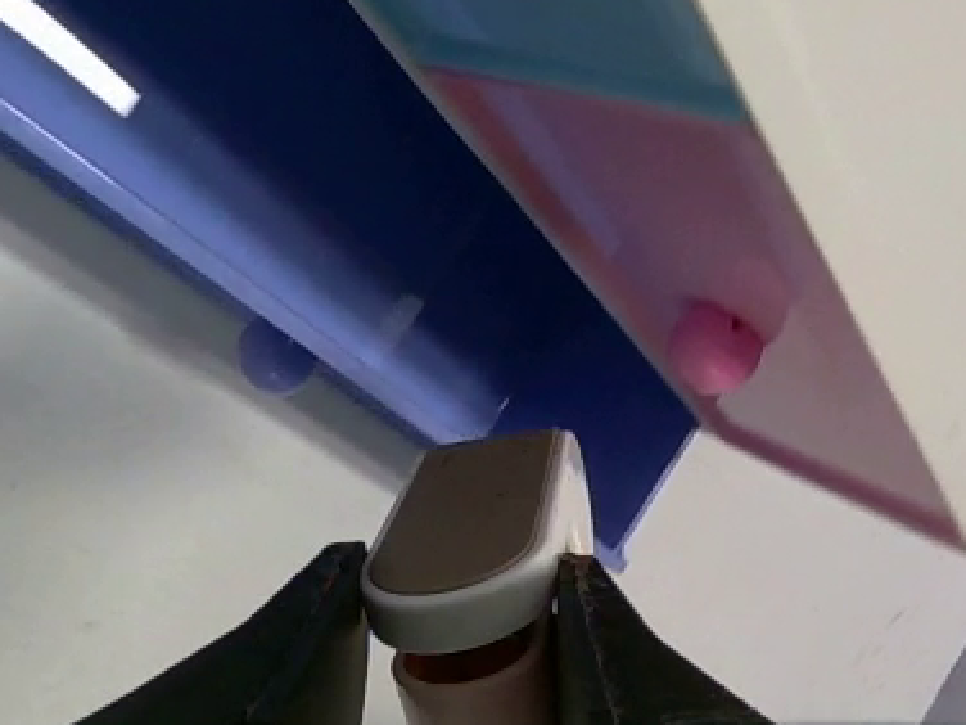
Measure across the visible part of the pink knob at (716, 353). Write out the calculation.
Physical size ≈ 1.8 cm
Opposite edges: (673, 332), (753, 372)
Size in pixels = sqrt((753 - 673)^2 + (372 - 332)^2) = 89 px
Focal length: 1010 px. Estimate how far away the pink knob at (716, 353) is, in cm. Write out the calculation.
Depth = focal length * physical size / size in pixels = 1010 * 1.8 / 89 = 20.4 cm
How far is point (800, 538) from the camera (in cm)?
54.1
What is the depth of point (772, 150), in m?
0.133
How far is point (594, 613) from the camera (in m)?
0.114
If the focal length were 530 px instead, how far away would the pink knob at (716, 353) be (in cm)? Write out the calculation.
Depth = focal length * physical size / size in pixels = 530 * 1.8 / 89 = 10.7 cm
